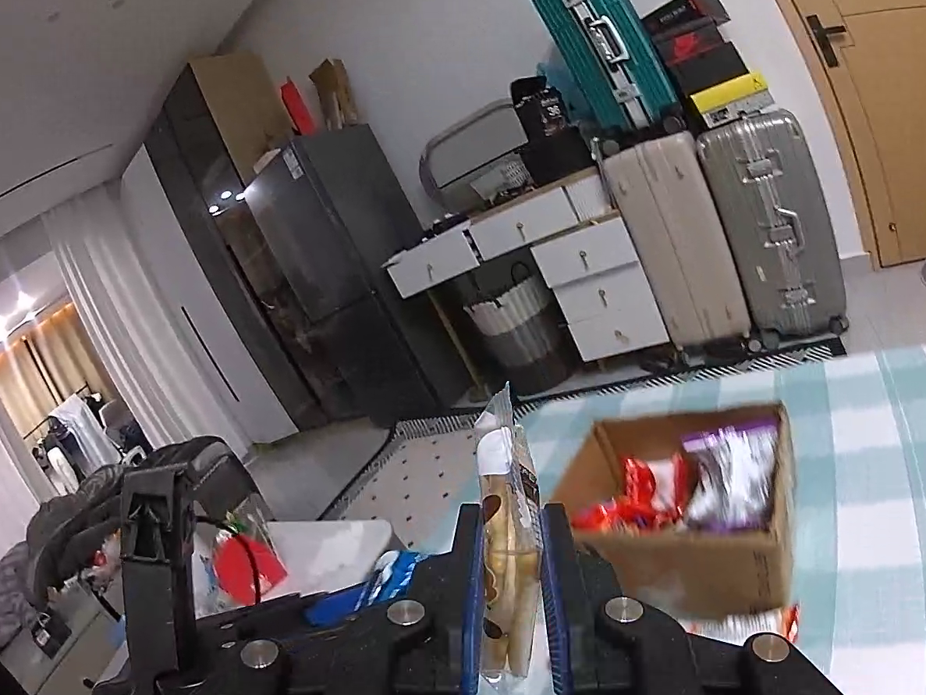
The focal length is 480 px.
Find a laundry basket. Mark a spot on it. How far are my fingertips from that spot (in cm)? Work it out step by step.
Where the fingertips would meet: pixel (513, 535), depth ≈ 12.9 cm
Laundry basket: pixel (519, 326), depth ≈ 205.8 cm
Forward = object depth - fingertip depth = 205.8 - 12.9 = 192.9 cm
Right of the fingertips ≈ 4.2 cm
Down from the fingertips ≈ -37.0 cm
Distance = √(forward² + right² + down²) = √(192.9² + 4.2² + (-37.0)²) = 196.5 cm
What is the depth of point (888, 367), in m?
0.51
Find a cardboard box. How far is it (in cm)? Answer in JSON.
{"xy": [692, 572], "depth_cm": 34.6}
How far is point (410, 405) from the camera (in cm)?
255.0
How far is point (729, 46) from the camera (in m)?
1.19
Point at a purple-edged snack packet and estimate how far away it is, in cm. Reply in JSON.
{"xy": [736, 460], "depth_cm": 40.3}
